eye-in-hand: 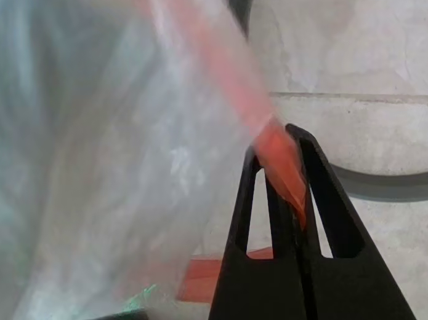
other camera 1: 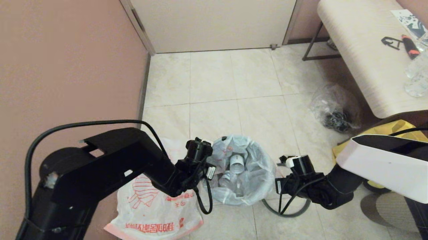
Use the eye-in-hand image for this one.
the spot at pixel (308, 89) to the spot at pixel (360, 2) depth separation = 4 centimeters
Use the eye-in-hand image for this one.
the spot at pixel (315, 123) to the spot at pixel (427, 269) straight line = 19 centimeters
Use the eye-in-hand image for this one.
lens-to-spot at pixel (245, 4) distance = 28 centimeters
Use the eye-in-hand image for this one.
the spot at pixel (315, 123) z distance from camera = 32 centimeters
